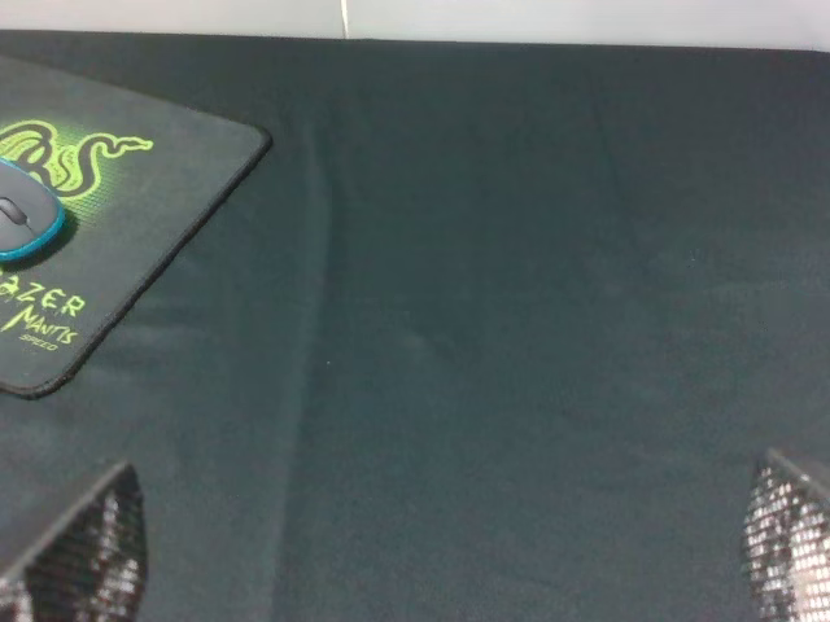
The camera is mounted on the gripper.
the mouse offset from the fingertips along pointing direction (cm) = 36.7
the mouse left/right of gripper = left
